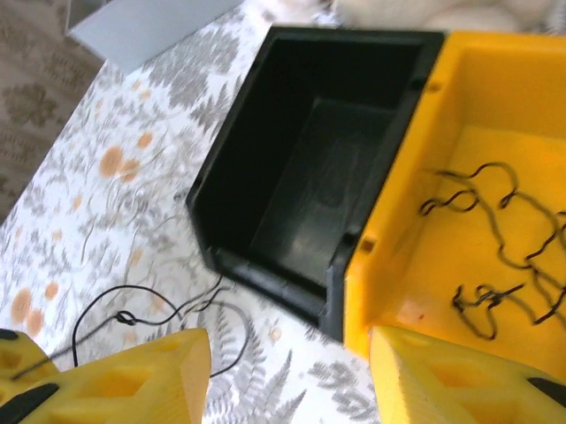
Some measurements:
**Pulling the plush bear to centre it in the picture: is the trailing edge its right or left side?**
right

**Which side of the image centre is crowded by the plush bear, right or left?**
right

